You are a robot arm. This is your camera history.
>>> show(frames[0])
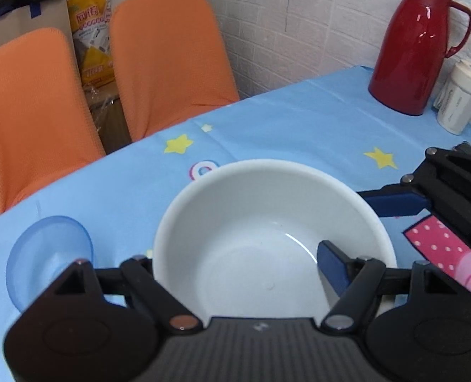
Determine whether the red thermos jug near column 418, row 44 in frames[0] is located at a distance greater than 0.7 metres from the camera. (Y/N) N
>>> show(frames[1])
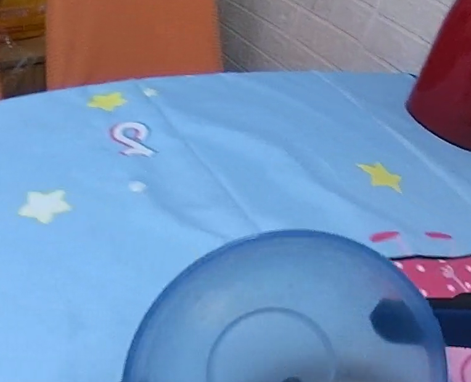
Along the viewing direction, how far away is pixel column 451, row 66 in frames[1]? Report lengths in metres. 0.532
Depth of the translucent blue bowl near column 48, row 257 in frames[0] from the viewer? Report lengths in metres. 0.215
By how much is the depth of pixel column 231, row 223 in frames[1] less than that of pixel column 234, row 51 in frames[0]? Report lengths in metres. 0.607
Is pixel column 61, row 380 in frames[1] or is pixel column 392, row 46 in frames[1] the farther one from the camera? pixel column 392, row 46 in frames[1]
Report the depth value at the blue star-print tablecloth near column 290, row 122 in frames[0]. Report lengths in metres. 0.376
